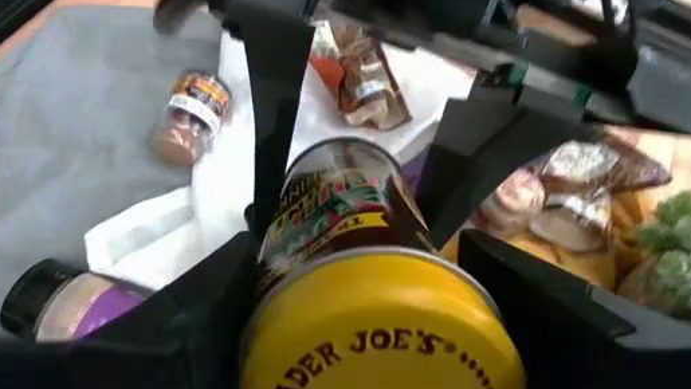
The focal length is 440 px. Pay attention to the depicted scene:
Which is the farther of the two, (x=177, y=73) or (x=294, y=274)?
(x=177, y=73)

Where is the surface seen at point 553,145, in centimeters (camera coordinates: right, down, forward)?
(6.3, -1.5, 13.7)

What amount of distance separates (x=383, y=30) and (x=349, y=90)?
174 millimetres

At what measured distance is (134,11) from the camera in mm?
326

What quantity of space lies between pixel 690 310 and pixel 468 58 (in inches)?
7.33

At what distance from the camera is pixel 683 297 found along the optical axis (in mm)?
231

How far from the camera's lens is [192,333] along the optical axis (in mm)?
62

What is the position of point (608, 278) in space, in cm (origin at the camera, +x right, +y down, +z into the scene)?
(17.0, 5.4, 29.8)

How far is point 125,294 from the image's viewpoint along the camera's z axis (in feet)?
0.76

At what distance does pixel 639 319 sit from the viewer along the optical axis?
66mm

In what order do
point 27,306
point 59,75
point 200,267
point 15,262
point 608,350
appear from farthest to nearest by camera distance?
1. point 59,75
2. point 15,262
3. point 27,306
4. point 200,267
5. point 608,350

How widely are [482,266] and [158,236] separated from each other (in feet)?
0.71

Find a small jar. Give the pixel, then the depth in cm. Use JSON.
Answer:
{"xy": [187, 110], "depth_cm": 27.8}

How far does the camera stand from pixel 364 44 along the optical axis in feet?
1.10

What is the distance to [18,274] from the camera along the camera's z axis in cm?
24.3

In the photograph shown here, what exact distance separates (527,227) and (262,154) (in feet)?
0.67

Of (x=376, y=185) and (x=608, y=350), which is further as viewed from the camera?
(x=376, y=185)

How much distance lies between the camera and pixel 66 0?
34.4 centimetres
